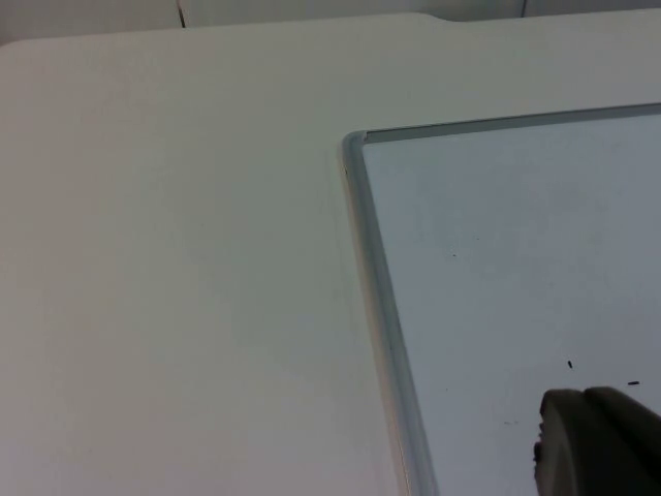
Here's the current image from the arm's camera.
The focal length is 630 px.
<question>Less than 100 cm from the camera: is that where the whiteboard seen at (516,259) is?</question>
<answer>yes</answer>
<question>How much further away from here is the surface at (552,24) than the surface at (17,389)?</question>
<answer>30.4 cm</answer>
<question>distance camera the surface at (600,169)</question>
<answer>55.5 cm</answer>
<question>what is the distance from camera to the surface at (386,61) minus the distance to the surface at (228,398)</question>
<answer>25.9 cm</answer>
<question>Depth to the surface at (391,241), please.</question>
<answer>50.4 cm</answer>
<question>Does the surface at (540,124) fall at a range of less than 30 cm from the camera?</question>
<answer>no</answer>
